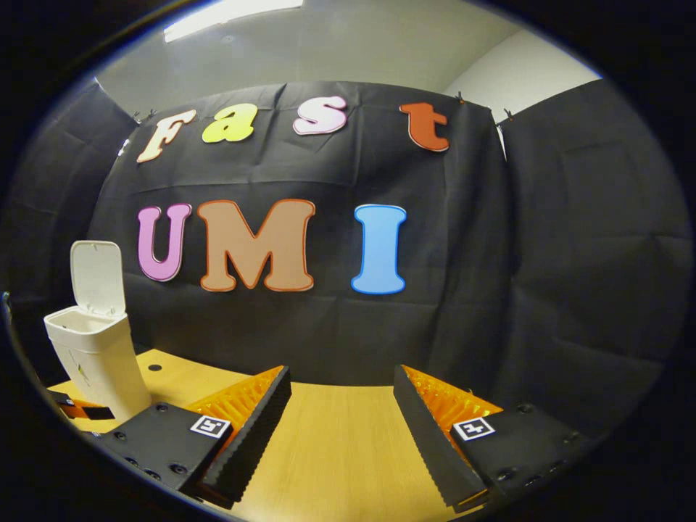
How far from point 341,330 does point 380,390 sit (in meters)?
0.26

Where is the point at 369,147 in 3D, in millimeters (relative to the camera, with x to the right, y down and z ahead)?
(66, -397, 659)

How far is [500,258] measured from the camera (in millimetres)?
650

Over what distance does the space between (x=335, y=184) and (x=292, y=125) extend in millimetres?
321

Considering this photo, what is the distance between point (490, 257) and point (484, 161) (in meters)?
0.39

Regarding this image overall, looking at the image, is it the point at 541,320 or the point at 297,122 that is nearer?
the point at 541,320

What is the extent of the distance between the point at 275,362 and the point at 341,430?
0.33 m

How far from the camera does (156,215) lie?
0.63m

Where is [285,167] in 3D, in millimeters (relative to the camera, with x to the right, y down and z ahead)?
(-184, -325, 653)

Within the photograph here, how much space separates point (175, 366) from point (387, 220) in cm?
88.3

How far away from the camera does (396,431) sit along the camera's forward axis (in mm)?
413

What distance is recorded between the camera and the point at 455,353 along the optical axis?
2.135 feet

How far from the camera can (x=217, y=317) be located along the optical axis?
2.099ft

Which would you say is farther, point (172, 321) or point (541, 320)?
point (172, 321)

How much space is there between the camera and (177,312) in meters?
0.63

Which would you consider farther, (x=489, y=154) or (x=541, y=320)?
(x=489, y=154)

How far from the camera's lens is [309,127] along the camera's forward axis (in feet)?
2.23

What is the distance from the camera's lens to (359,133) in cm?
66.4

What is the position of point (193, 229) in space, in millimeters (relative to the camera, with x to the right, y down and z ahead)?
(-489, -128, 642)

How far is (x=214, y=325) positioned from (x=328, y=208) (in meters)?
0.53

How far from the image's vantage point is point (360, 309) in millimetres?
648
